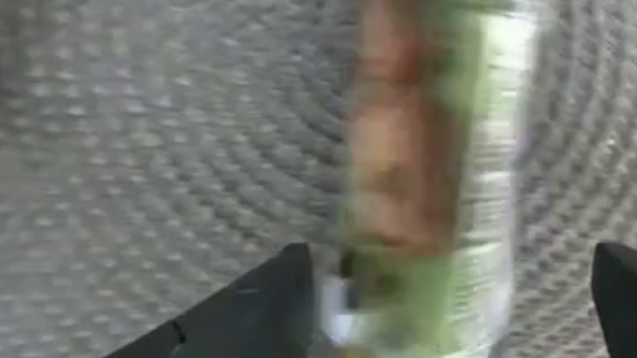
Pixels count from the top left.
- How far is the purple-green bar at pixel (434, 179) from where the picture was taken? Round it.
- 4 inches, roughly.
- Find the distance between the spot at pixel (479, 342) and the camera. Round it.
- 4 inches or so.
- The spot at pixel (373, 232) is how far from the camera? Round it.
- Around 4 inches.
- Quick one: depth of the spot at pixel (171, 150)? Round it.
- The depth is 5 inches.
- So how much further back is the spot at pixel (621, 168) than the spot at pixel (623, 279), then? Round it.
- 1 inch, approximately.
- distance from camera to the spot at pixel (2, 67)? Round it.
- The depth is 5 inches.
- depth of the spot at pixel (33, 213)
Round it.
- 5 inches.
